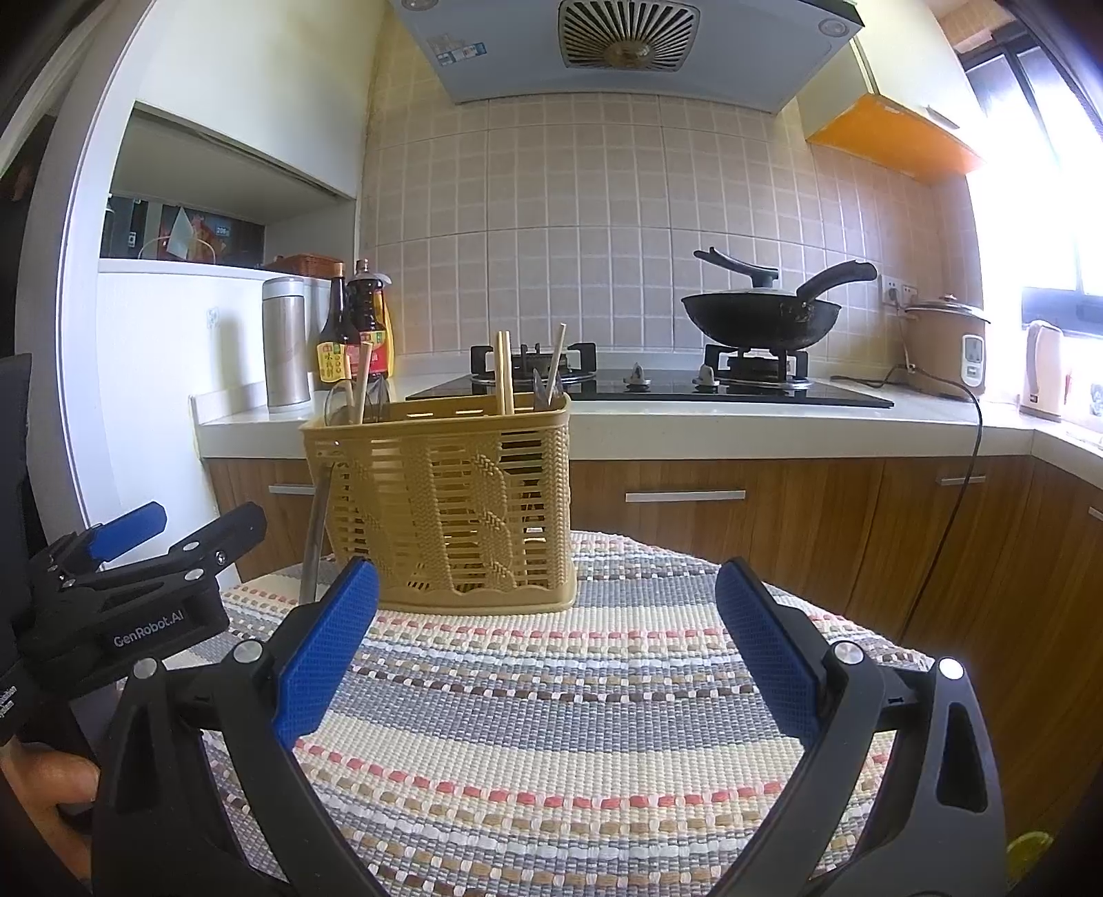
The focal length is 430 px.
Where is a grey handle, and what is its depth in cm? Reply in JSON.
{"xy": [316, 532], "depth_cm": 23.8}
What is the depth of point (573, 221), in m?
0.922
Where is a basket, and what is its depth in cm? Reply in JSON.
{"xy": [449, 504], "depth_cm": 26.3}
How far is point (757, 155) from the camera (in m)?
0.825
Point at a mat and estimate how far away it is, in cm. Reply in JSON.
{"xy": [552, 725], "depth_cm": 19.2}
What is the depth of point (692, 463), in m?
0.450
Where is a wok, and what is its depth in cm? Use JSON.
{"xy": [762, 318], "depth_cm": 60.3}
